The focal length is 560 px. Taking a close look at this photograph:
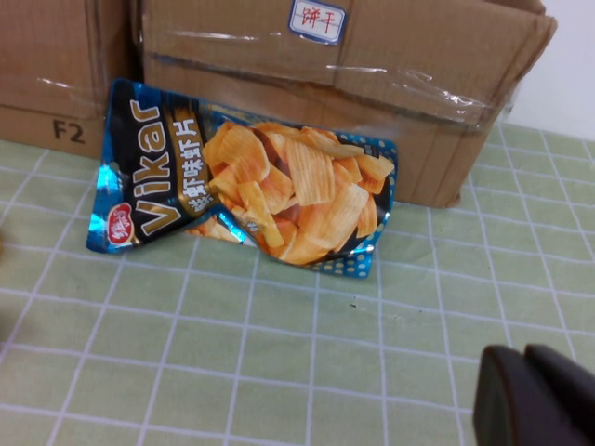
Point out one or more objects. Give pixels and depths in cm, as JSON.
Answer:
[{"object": "chip bag", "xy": [245, 190], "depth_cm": 40.7}]

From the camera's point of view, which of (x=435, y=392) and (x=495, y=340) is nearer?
(x=435, y=392)

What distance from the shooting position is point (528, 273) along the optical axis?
18.51 inches

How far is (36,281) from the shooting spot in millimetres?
392

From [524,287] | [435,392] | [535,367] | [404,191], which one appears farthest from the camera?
[404,191]

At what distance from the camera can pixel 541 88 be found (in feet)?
1.99

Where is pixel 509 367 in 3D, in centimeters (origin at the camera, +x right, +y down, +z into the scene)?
(3.9, 2.4, 10.2)

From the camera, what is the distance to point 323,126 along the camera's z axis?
0.46 meters

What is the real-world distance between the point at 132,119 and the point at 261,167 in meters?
0.12

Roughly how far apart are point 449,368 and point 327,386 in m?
0.09

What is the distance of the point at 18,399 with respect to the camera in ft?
1.09

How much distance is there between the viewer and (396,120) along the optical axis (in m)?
0.45

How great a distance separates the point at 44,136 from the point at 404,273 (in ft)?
1.05

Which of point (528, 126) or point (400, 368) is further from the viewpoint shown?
point (528, 126)

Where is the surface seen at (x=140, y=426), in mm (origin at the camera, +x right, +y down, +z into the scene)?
(-91, 112, 332)

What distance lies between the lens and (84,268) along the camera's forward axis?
405mm

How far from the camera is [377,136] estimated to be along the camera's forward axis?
18.08 inches

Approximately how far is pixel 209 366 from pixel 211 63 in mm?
224
